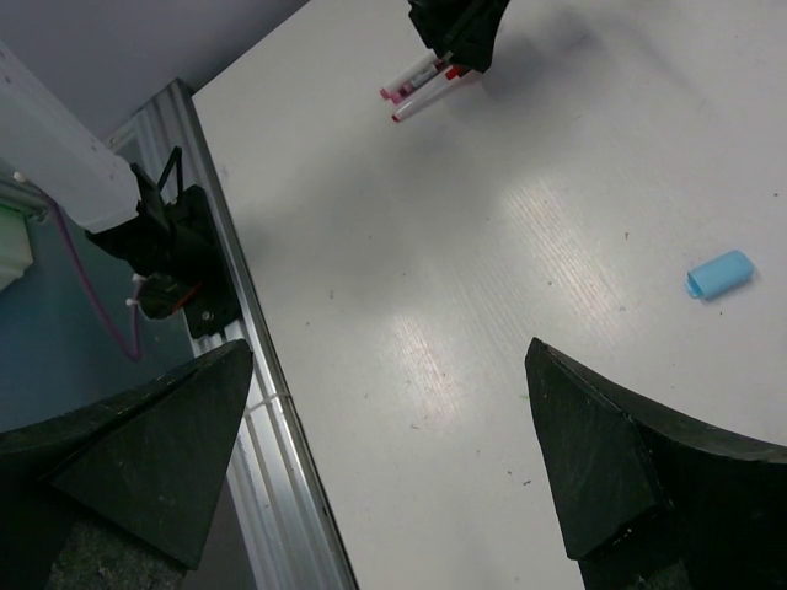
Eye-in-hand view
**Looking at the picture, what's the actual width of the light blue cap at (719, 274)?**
About 1.1 inches.

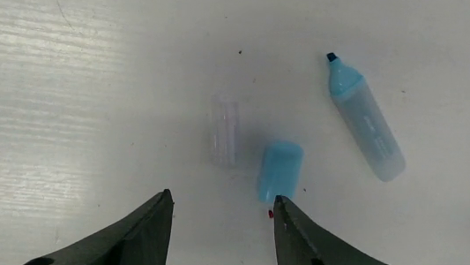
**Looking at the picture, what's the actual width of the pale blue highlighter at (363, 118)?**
About 0.9 inches.

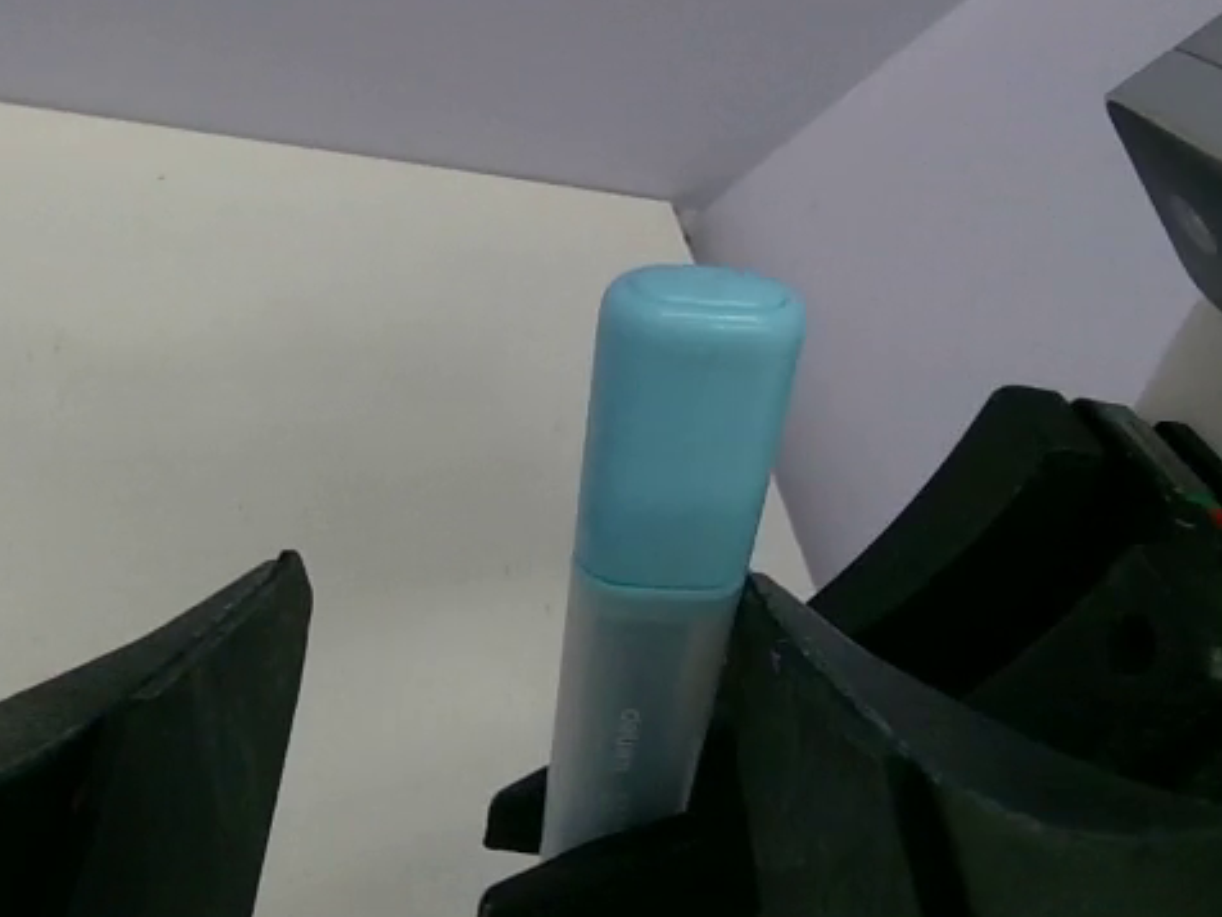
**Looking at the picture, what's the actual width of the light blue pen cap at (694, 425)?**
About 0.9 inches.

